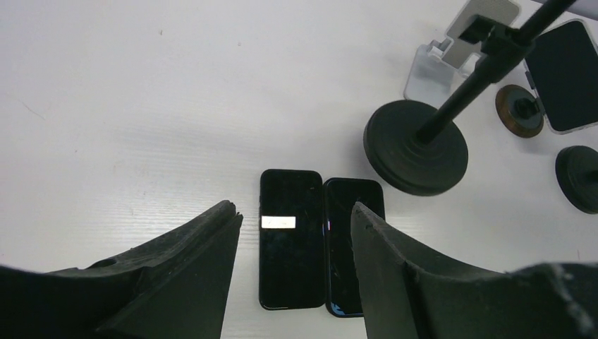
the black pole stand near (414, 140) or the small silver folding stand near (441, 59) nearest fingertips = the black pole stand
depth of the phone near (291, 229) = 33.0 cm
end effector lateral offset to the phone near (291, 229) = 0.9 cm left
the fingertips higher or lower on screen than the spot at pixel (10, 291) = higher
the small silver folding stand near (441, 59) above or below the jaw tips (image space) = above
